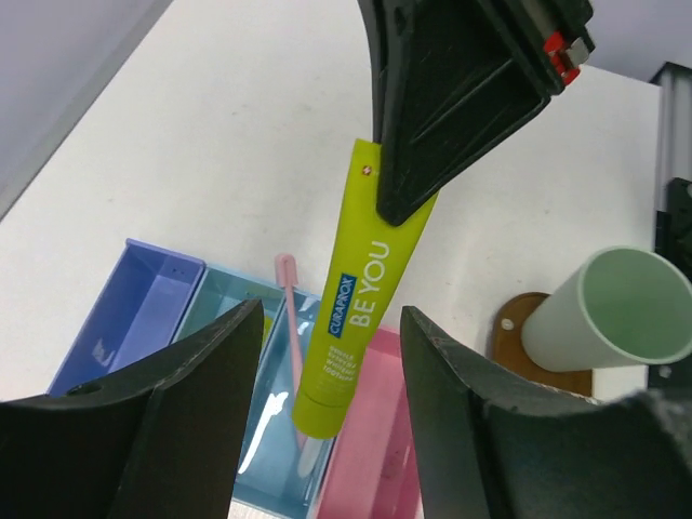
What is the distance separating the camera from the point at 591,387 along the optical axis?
403 millimetres

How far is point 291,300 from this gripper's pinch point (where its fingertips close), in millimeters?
213

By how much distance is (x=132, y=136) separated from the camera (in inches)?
19.82

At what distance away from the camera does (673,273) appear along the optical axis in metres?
0.308

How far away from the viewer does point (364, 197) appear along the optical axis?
0.609 ft

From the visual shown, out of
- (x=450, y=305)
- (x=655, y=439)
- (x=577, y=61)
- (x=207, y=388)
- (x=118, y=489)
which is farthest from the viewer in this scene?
(x=450, y=305)

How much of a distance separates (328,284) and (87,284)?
343 millimetres

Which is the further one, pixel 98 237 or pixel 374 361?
pixel 98 237

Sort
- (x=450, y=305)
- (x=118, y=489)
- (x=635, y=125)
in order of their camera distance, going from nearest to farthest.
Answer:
(x=118, y=489), (x=450, y=305), (x=635, y=125)

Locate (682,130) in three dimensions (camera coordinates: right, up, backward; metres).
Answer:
(0.460, 0.182, -0.570)

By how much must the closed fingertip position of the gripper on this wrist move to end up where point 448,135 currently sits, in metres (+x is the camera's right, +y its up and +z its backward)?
(0.047, 0.070, -0.023)

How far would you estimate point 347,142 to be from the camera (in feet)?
1.716

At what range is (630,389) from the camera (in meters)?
0.430

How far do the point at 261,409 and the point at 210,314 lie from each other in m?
0.101

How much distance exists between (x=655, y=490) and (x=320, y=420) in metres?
0.196

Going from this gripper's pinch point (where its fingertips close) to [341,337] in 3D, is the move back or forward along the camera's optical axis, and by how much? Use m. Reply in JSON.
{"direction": "forward", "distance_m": 0.050}

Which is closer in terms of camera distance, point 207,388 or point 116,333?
point 207,388

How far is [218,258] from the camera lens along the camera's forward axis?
0.452 m

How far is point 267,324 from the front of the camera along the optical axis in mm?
416

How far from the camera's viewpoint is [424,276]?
46.1cm

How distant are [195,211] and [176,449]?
0.426 meters

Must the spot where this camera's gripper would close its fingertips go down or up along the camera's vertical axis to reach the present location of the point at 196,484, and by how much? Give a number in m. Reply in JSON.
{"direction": "down", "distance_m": 0.029}

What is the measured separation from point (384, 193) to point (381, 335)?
0.219m

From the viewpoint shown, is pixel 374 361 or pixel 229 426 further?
pixel 374 361

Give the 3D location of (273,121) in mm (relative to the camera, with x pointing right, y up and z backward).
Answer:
(-88, 177, -526)

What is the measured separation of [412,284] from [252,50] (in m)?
0.386

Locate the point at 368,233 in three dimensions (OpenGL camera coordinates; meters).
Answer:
(0.011, 0.014, -0.189)
